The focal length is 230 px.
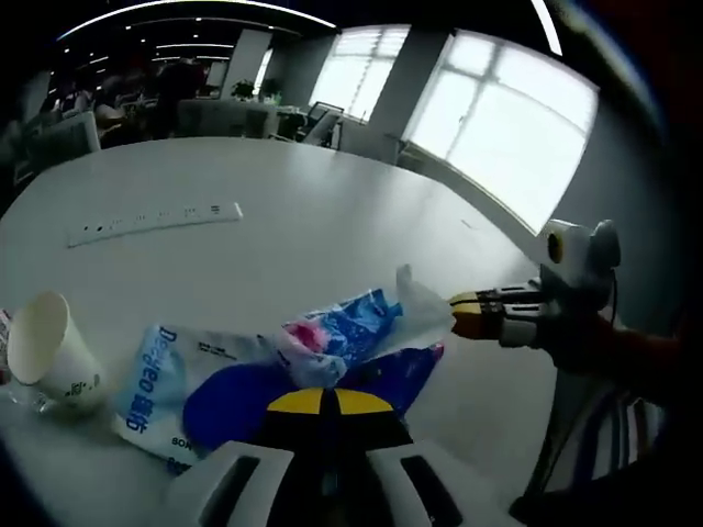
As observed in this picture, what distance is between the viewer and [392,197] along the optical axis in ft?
1.755

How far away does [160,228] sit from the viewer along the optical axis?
244 millimetres

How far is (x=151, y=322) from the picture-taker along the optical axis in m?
0.161

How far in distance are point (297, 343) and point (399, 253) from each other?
26.7cm

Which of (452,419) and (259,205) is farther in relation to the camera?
(259,205)

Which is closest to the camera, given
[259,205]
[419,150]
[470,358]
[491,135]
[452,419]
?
[452,419]

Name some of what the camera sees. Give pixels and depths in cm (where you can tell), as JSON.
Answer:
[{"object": "white power strip", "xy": [155, 221], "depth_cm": 25.0}, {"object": "paper cup", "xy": [51, 351]}, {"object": "blue tissue pack", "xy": [236, 384], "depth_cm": 14.6}]

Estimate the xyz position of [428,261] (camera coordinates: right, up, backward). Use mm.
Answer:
(141, 25, -375)

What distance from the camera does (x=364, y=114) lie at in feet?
8.946

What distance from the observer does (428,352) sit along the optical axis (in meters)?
0.151

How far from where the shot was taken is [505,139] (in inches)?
59.21

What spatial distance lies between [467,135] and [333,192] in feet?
7.495

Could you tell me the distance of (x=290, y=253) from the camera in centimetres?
28.8

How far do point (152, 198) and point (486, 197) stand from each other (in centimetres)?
233.1

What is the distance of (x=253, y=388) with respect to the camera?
0.487ft

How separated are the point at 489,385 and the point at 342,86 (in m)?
4.152

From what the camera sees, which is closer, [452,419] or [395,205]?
[452,419]

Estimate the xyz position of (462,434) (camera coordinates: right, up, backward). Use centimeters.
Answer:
(11.9, -16.0, -17.4)
